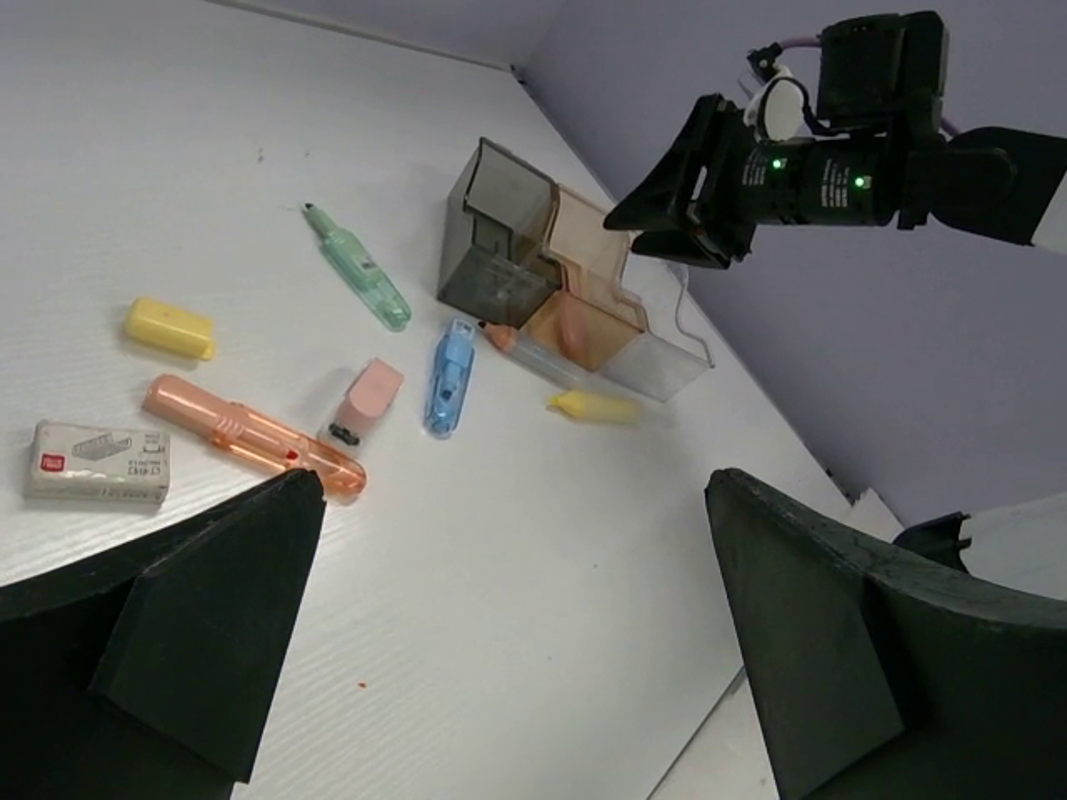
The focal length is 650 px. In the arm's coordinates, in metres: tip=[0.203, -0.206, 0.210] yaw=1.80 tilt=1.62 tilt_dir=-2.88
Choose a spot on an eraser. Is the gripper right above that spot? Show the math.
Eraser: pixel (84, 462)
Going straight down, the gripper lands at: (260, 722)
Error right in the picture ≈ -0.106 m
Error up in the picture ≈ 0.084 m
Picture right, in the arm's axes = (cos(yaw), sin(yaw)) = (cos(1.80), sin(1.80)) = (-0.227, 0.974)
Picture up, in the arm's axes = (-sin(yaw), cos(yaw)) = (-0.974, -0.227)
Move = error right × picture right + error up × picture up = -0.106 × (-0.227, 0.974) + 0.084 × (-0.974, -0.227) = (-0.058, -0.122) m
Target = tip + move = (0.203, -0.206) + (-0.058, -0.122) = (0.145, -0.328) m
Distance to move = √((-0.058)² + (-0.122)²) = 0.135 m
Lined up (within 0.02 m)? 0.135 ≥ 0.02, so no
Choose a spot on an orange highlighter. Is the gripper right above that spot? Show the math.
Orange highlighter: pixel (230, 425)
Going straight down, the gripper lands at: (260, 722)
Error right in the picture ≈ -0.057 m
Error up in the picture ≈ 0.131 m
Picture right, in the arm's axes = (cos(yaw), sin(yaw)) = (cos(1.80), sin(1.80)) = (-0.227, 0.974)
Picture up, in the arm's axes = (-sin(yaw), cos(yaw)) = (-0.974, -0.227)
Move = error right × picture right + error up × picture up = -0.057 × (-0.227, 0.974) + 0.131 × (-0.974, -0.227) = (-0.115, -0.085) m
Target = tip + move = (0.203, -0.206) + (-0.115, -0.085) = (0.088, -0.291) m
Distance to move = √((-0.115)² + (-0.085)²) = 0.143 m
Lined up (within 0.02 m)? 0.143 ≥ 0.02, so no
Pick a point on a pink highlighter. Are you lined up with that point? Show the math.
Pink highlighter: pixel (369, 399)
Going straight down, the gripper lands at: (260, 722)
Error right in the picture ≈ 0.004 m
Error up in the picture ≈ 0.162 m
Picture right, in the arm's axes = (cos(yaw), sin(yaw)) = (cos(1.80), sin(1.80)) = (-0.227, 0.974)
Picture up, in the arm's axes = (-sin(yaw), cos(yaw)) = (-0.974, -0.227)
Move = error right × picture right + error up × picture up = 0.004 × (-0.227, 0.974) + 0.162 × (-0.974, -0.227) = (-0.159, -0.033) m
Target = tip + move = (0.203, -0.206) + (-0.159, -0.033) = (0.044, -0.239) m
Distance to move = √((-0.159)² + (-0.033)²) = 0.162 m
Lined up (within 0.02 m)? 0.162 ≥ 0.02, so no
